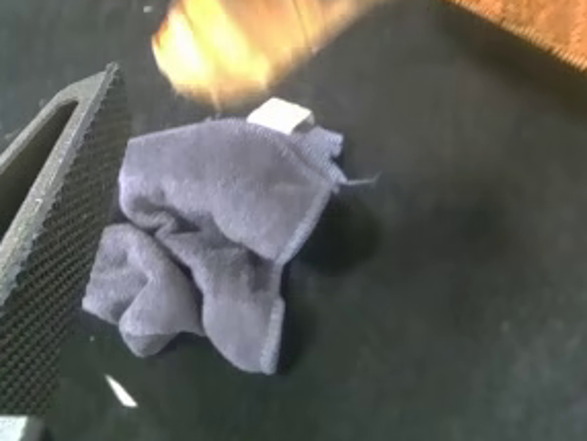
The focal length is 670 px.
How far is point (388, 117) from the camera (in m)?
0.360
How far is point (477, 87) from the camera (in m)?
0.360
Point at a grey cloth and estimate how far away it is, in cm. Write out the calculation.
Location: (230, 183)
Opposite edges: (188, 331), (247, 123)
Size in the image = sqrt((247 - 188)**2 + (331 - 123)**2) = 216 px
Actual size ~ 9.7 cm
Distance from the camera = focal length * actual size / size in the image = 670 * 9.7 / 216 = 30.1 cm
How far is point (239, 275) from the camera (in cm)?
30.3
